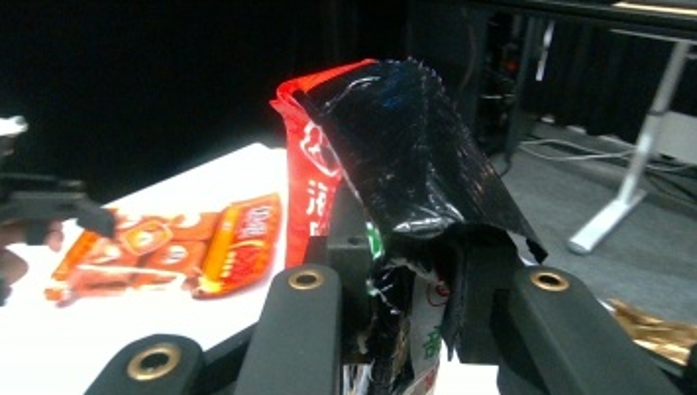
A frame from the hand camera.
<question>depth from camera for point column 114, row 335
I need it in m.</question>
<answer>about 0.453 m</answer>
<question>Guess how far point column 244, row 42 is from the lens. I need it in m.</question>
<answer>about 1.409 m</answer>
<question>Estimate how far point column 244, row 42 lies from point column 652, row 28 in the physical scene. I need it in m.</question>
<answer>about 1.130 m</answer>
<question>Which is nearest the camera out of point column 546, row 242 and point column 413, row 380?</question>
<answer>point column 413, row 380</answer>
<question>Can you tell how far point column 216, row 132 is from the camera? I need it in m.</question>
<answer>about 1.474 m</answer>
<question>Quick one: depth of point column 36, row 162? I need it in m.</question>
<answer>about 1.105 m</answer>
<question>How much distance separates the camera from point column 652, row 28? I need it in m.</question>
<answer>about 0.857 m</answer>
